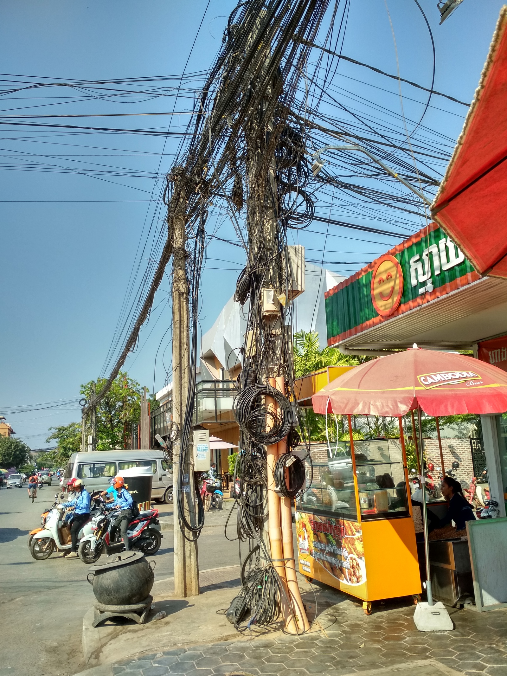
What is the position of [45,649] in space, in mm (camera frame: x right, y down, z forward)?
(-2248, 3361, 5656)

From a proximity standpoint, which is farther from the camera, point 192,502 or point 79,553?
point 79,553

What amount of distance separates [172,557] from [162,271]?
6063 mm

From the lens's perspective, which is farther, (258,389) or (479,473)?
(479,473)

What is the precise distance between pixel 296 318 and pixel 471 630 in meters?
3.90

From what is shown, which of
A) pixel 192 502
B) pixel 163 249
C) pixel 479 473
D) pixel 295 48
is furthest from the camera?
pixel 479 473

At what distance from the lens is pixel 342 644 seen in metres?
5.04

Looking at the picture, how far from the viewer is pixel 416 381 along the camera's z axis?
523 centimetres

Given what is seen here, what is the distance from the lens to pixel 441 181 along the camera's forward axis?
3062mm

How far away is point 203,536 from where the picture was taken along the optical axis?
13.9m

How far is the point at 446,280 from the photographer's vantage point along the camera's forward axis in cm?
669

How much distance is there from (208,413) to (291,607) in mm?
18328

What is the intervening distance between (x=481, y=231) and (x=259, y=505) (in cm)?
366

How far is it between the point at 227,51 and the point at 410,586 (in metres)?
6.59

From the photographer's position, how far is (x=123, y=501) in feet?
33.4

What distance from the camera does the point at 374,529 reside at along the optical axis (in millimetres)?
5996

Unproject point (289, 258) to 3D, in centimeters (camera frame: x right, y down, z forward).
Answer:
(41, -92, 604)

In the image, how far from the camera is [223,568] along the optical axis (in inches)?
372

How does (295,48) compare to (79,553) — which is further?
(79,553)

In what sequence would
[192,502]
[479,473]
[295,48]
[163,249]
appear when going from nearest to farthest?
[295,48], [192,502], [163,249], [479,473]

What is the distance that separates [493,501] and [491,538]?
364 centimetres

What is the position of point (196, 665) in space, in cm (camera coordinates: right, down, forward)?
(-50, 291, 465)

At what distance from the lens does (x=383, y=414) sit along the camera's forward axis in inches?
201
